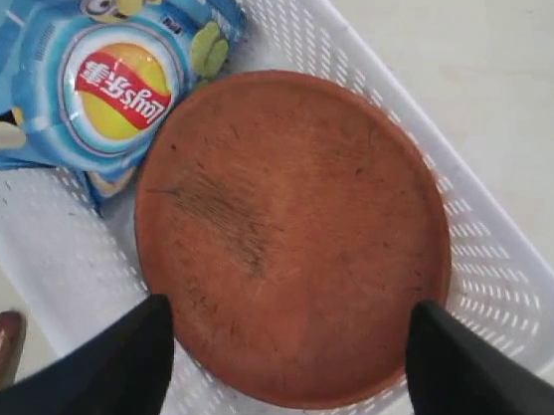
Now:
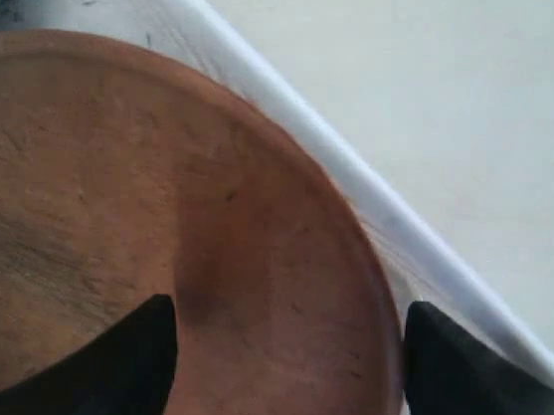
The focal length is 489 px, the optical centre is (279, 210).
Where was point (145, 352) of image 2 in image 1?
on the gripper
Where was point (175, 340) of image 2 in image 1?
on the gripper
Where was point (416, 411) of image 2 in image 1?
on the gripper
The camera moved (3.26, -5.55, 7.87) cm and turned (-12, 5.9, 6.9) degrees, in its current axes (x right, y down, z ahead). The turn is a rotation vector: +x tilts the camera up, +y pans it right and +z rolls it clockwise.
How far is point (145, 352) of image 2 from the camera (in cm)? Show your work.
In image 1: it moves with the camera, so can't triangulate
Depth by eye ≈ 9.6 cm
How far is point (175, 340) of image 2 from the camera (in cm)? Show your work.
In image 1: it moves with the camera, so can't triangulate
Depth by eye ≈ 11.8 cm
